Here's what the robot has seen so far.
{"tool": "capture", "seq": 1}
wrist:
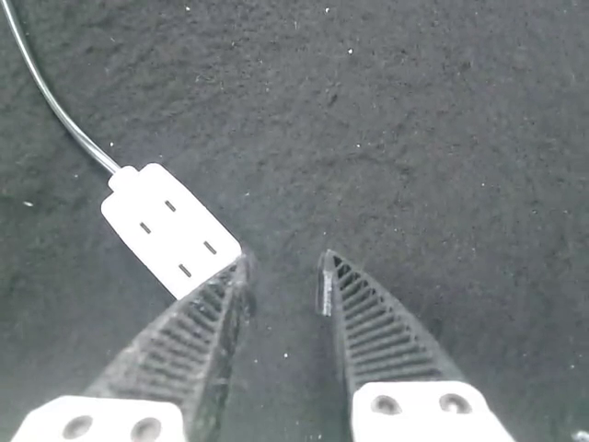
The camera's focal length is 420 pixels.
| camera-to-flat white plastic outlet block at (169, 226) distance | 15.6 cm. |
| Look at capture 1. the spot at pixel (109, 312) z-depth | 16.4 cm. |
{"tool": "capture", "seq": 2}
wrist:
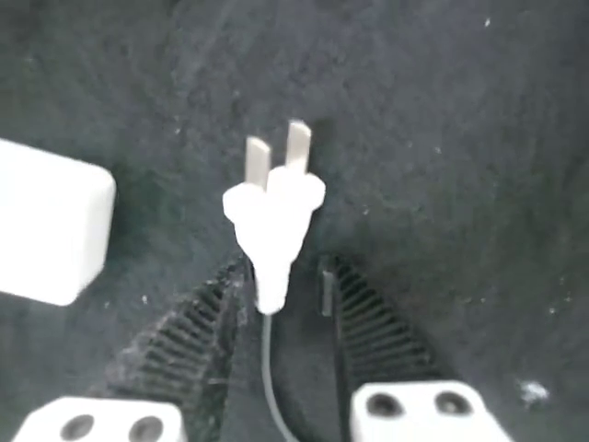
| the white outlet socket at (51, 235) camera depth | 9.5 cm. |
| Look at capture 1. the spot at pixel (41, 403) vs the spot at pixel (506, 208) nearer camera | The spot at pixel (41, 403). |
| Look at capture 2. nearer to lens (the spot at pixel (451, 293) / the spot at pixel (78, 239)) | The spot at pixel (78, 239). |
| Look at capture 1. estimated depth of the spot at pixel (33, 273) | 16.5 cm. |
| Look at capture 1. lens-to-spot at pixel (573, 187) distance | 19.2 cm. |
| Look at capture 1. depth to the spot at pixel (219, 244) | 15.6 cm. |
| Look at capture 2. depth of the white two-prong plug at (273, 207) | 10.5 cm. |
